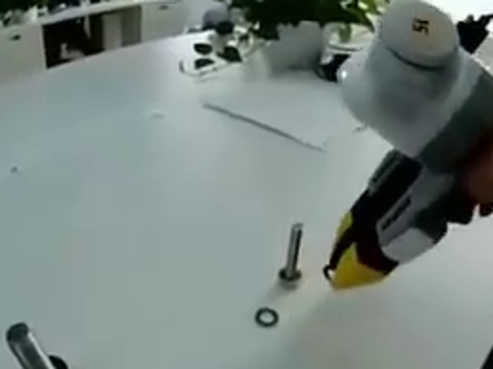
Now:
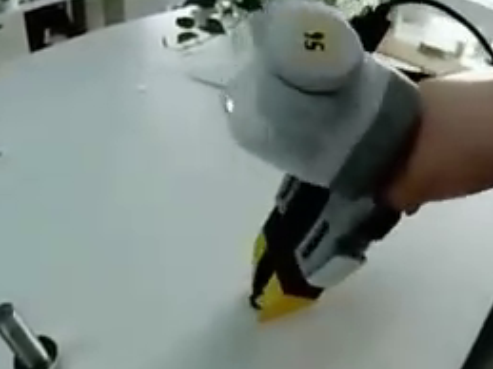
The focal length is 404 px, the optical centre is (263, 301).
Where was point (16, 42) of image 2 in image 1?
[33, 55]
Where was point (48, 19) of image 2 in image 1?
[66, 34]
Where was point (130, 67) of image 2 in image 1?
[146, 90]
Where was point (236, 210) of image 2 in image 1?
[248, 242]
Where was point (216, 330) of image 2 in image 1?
[224, 359]
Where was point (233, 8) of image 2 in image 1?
[249, 36]
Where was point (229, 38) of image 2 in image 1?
[245, 67]
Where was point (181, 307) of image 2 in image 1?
[191, 335]
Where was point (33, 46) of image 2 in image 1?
[49, 61]
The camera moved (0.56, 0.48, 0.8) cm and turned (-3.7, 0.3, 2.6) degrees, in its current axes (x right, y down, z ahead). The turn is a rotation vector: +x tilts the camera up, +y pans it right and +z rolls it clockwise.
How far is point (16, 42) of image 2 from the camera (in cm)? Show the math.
In image 1: (33, 55)
Lens distortion: too large to triangulate
Depth by eye: about 200.2 cm
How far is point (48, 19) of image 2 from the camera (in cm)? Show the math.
In image 1: (66, 34)
Lens distortion: too large to triangulate
Depth by eye: about 279.4 cm
